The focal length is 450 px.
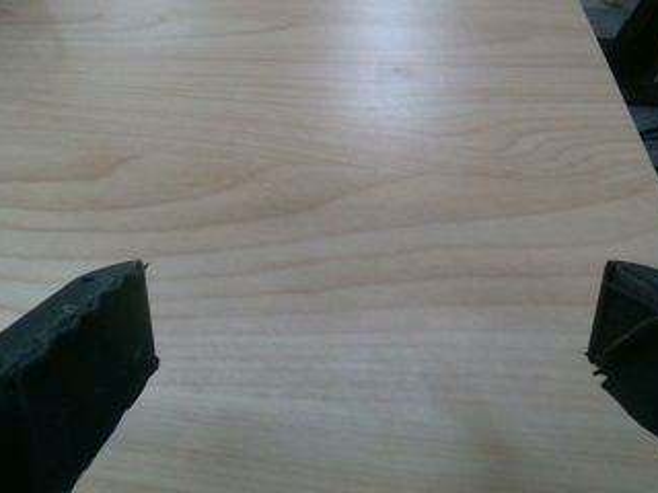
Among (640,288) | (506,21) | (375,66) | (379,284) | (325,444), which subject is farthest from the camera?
(506,21)

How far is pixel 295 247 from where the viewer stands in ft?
0.490

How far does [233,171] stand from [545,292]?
4.57 inches

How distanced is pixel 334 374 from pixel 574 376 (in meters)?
0.068

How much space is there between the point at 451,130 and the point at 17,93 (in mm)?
187

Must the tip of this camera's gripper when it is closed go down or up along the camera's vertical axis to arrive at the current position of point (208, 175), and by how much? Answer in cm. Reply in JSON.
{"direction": "up", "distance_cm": 3.3}

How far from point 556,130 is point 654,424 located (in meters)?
0.138

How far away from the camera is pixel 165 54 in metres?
0.210

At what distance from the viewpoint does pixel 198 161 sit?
0.171m

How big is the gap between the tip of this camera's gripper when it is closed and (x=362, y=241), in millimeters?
39

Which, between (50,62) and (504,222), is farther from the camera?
(50,62)

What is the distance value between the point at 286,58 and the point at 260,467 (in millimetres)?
173

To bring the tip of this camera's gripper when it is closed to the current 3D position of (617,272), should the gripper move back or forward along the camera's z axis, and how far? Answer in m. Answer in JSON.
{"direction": "back", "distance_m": 0.034}

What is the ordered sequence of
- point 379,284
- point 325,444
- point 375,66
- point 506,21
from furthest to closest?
1. point 506,21
2. point 375,66
3. point 379,284
4. point 325,444

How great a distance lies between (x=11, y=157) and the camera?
0.173 meters

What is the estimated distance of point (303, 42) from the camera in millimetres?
215

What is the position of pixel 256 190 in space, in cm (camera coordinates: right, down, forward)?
(-2.6, -2.1, 16.3)

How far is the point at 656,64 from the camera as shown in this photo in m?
1.356

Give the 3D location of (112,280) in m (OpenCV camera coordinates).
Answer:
(-0.037, 0.006, 0.077)

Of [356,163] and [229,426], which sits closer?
[229,426]

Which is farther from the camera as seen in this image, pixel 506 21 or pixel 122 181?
pixel 506 21

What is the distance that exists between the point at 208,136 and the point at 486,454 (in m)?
0.147

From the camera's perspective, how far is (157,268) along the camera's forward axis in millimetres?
145

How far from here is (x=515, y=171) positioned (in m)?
0.168

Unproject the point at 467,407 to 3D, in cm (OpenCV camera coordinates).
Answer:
(3.8, 4.4, 12.0)

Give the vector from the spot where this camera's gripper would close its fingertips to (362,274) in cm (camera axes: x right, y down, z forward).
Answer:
(0.1, 0.2, 3.1)

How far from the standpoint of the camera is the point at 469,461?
4.44 inches
